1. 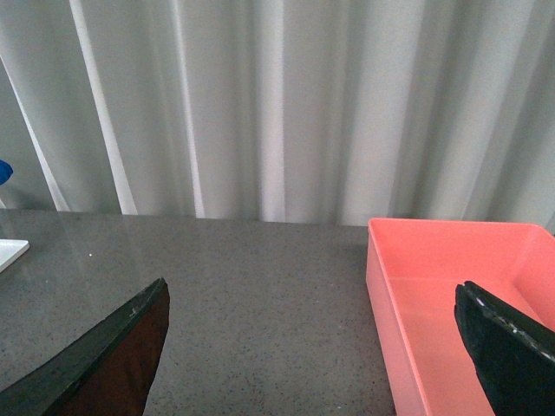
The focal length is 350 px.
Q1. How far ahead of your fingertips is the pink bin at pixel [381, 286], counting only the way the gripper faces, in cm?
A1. 23 centimeters.

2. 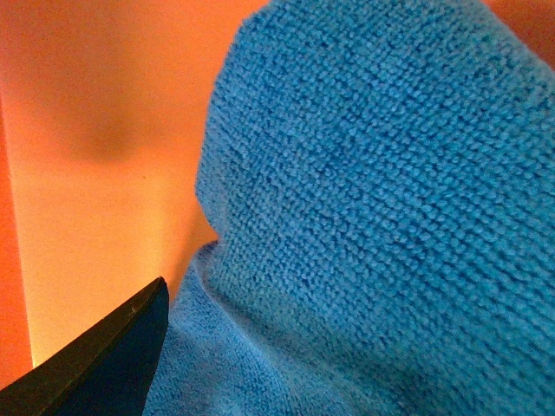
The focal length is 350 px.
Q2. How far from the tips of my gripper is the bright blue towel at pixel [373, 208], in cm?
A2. 4 centimeters.

